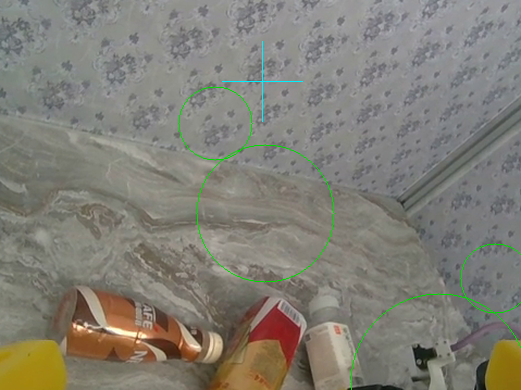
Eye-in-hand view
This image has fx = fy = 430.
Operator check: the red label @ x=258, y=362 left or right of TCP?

left

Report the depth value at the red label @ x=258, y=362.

about 16.7 in

